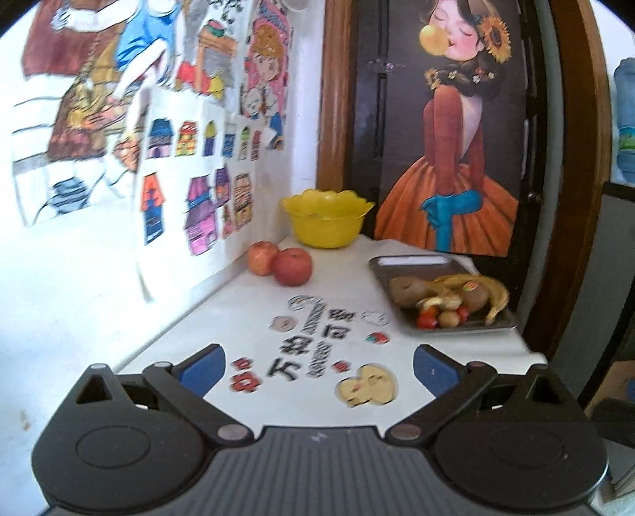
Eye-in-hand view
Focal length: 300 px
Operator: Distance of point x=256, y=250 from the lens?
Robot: Approximately 52.4 centimeters.
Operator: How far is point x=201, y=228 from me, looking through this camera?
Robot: That's 40.0 centimeters.
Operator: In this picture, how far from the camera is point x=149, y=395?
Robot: I'd say 8.1 centimeters.
